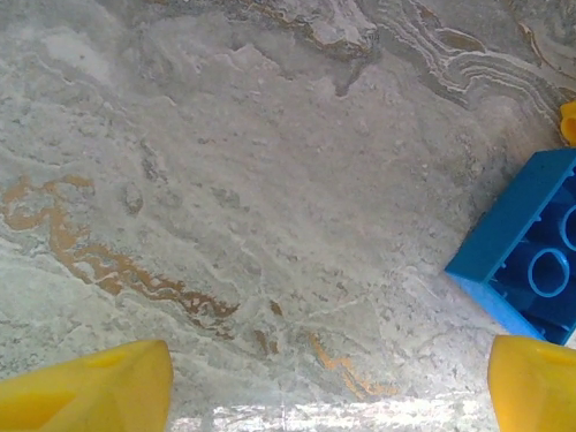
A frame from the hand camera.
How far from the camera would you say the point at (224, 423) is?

126 mm.

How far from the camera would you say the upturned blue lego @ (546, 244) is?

120 mm.

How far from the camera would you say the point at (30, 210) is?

114 mm.

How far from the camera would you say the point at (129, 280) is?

119 mm.

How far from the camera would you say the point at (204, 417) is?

125 mm.

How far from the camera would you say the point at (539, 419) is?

71 mm.

